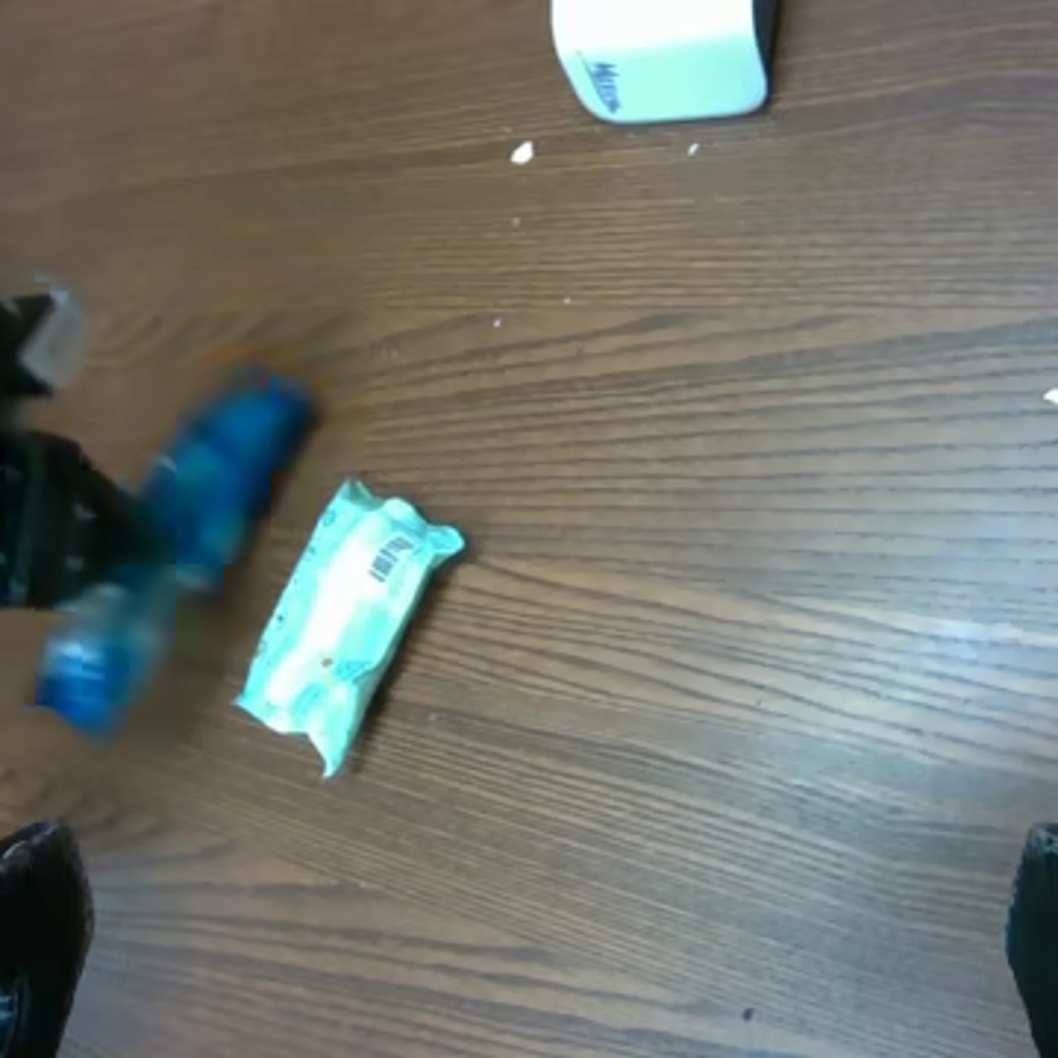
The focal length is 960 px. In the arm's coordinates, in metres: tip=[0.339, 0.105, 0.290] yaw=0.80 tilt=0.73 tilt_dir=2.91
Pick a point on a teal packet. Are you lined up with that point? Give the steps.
Teal packet: pixel (371, 556)
Going straight down, the gripper lands at: (870, 746)
Gap right in the image ≈ -0.213 m
Gap up in the image ≈ 0.082 m
Image right, in the arm's axes = (cos(yaw), sin(yaw)) = (cos(0.80), sin(0.80)) = (0.697, 0.717)
Image up, in the arm's axes = (-sin(yaw), cos(yaw)) = (-0.717, 0.697)
Move = gap right · image right + gap up · image up = -0.213 · (0.697, 0.717) + 0.082 · (-0.717, 0.697) = (-0.207, -0.096) m
Goal = tip + move = (0.339, 0.105) + (-0.207, -0.096) = (0.132, 0.009) m
Length of the move = √((-0.207)² + (-0.096)²) = 0.228 m
Lined up (within 0.02 m)? 0.228 ≥ 0.02, so no
